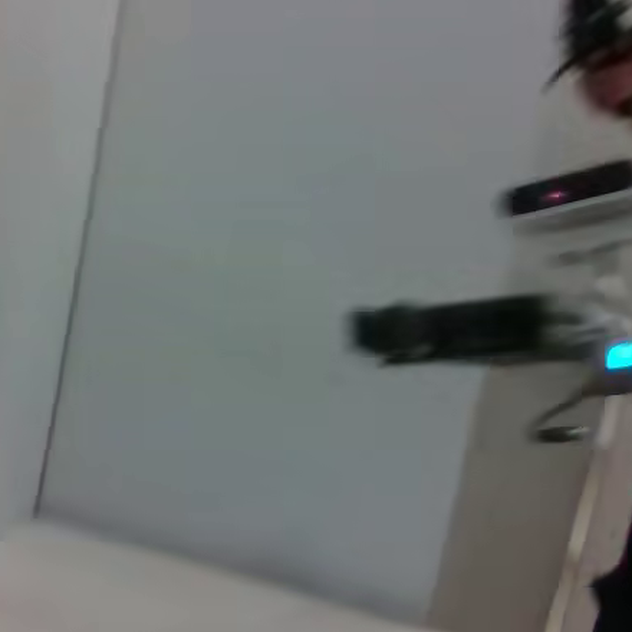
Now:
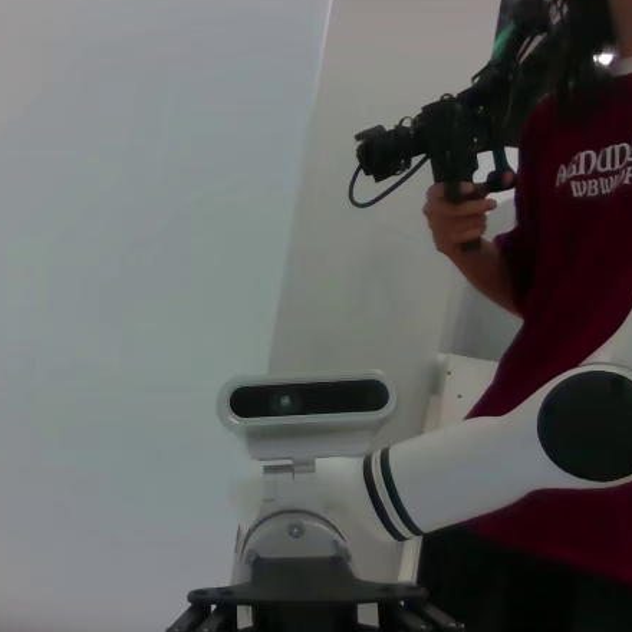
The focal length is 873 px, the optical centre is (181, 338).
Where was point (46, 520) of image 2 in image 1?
[240, 466]
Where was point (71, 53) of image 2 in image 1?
out of view
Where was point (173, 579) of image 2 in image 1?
[374, 535]
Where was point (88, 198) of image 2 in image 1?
[295, 124]
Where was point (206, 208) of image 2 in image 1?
[427, 135]
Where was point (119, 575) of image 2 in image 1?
[316, 527]
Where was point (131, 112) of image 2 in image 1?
[347, 27]
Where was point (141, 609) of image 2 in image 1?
[338, 564]
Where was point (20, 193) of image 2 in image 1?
[222, 118]
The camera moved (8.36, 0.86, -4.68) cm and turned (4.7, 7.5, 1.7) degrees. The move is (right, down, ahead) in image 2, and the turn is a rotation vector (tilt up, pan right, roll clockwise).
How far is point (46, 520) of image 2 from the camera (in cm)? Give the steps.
Same point in image 1: (240, 466)
Lens distortion: small
Without the rotation = (240, 466) rotated by (-4.7, -7.5, -1.7) degrees = (130, 540)
Shift in x = 130 − 46 = 84 px
Pixels from centre = 130 − 181 = -51 px
Depth = (focal length × move right − pixels from centre × move ahead) / shift = (873 × 8.36 − (-51) × (-4.68)) / 84 = (7298.28 − 238.68) / 84 = 7059.6 / 84 = 84.0 cm
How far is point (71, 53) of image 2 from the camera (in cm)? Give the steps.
Same point in image 1: out of view, so can't triangulate
Depth ≈ 84.8 cm
